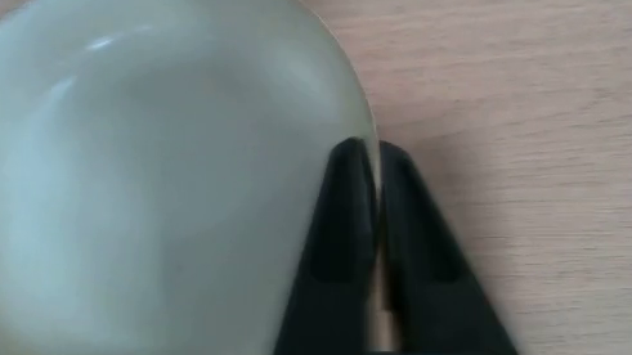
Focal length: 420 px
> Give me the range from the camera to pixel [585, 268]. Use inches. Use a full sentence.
From where the picture was taken, pixel [585, 268] is about 5.2in away.
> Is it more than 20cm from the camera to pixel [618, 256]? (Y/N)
N
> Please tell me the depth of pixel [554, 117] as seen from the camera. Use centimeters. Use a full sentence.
In this image, the depth of pixel [554, 117] is roughly 14.0cm.
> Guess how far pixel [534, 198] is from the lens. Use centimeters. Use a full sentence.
The z-distance from the camera to pixel [534, 198] is 13.8cm.
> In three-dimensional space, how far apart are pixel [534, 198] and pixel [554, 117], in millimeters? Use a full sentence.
The Euclidean distance from pixel [534, 198] to pixel [554, 117] measures 29mm.
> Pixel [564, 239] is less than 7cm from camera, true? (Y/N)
N
